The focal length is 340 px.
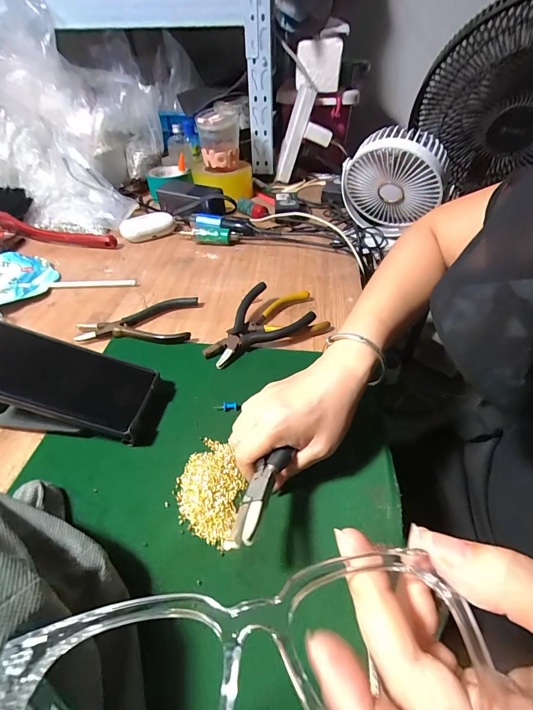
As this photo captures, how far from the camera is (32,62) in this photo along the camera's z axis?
2.014 ft

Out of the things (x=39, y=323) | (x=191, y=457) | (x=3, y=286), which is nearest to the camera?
(x=191, y=457)

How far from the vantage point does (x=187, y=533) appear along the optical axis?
0.830 ft

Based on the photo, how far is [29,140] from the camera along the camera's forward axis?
60.8 centimetres

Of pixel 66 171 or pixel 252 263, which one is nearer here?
pixel 252 263

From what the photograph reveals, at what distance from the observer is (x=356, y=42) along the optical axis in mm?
873

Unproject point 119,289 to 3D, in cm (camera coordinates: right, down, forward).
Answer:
(-21.0, -9.3, 48.7)

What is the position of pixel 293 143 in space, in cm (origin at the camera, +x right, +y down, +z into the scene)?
(5.7, -44.7, 72.1)

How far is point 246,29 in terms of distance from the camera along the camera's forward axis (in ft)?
2.036

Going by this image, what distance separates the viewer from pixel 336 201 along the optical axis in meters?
0.683

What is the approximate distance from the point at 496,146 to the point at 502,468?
0.673 meters

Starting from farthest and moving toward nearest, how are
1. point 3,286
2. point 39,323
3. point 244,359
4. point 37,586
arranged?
point 3,286 → point 39,323 → point 244,359 → point 37,586

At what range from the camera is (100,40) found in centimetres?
71.7

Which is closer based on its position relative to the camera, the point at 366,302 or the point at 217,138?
the point at 366,302

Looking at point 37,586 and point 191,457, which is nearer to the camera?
point 37,586

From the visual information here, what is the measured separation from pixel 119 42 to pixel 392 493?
963 millimetres

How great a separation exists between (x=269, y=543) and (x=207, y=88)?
95.1cm

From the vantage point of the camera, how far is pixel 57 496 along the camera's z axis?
266 millimetres

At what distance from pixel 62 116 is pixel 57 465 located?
0.705 meters

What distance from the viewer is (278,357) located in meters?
0.384

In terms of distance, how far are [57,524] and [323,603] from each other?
0.583 ft

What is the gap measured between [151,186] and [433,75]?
59.5 cm

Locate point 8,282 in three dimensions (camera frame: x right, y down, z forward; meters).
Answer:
(-0.378, -0.106, 0.502)
